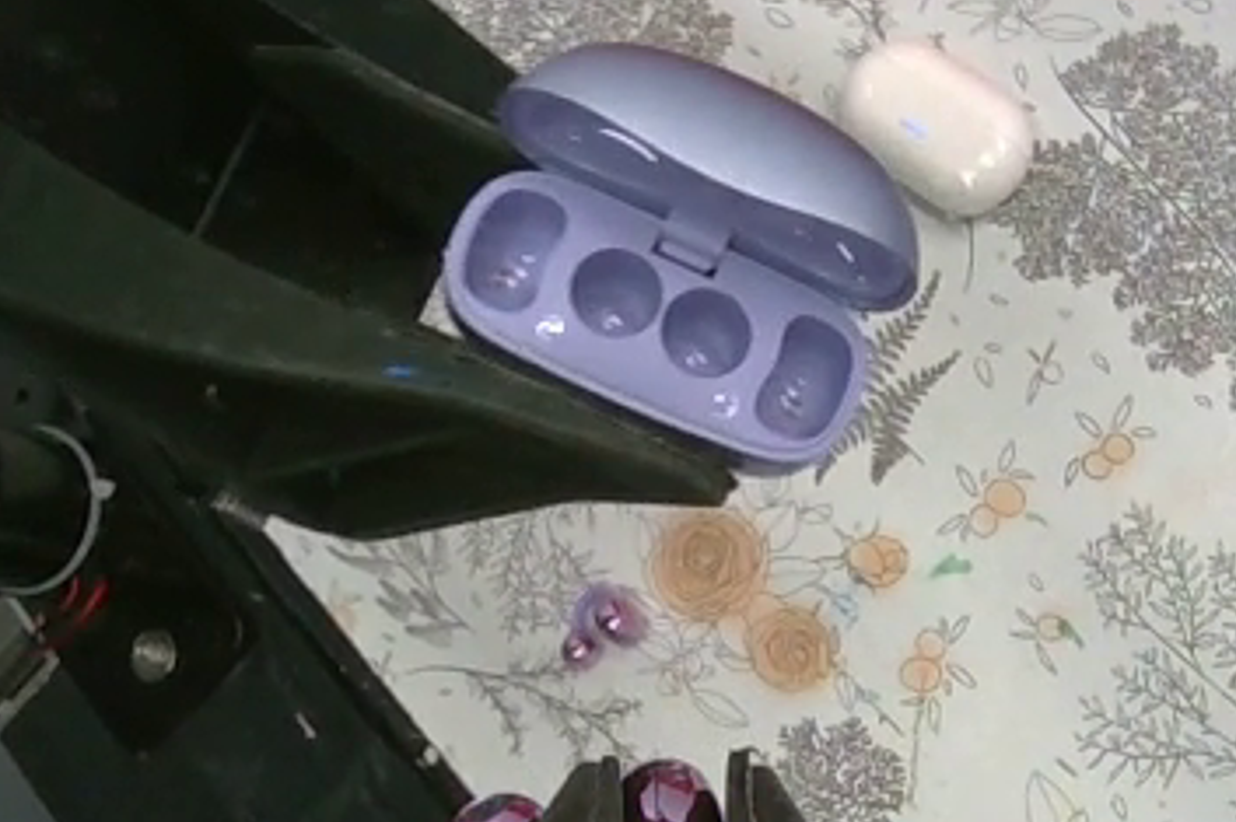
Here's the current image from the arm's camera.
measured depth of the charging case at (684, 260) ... 19.9 cm
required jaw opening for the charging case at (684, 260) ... 5.2 cm
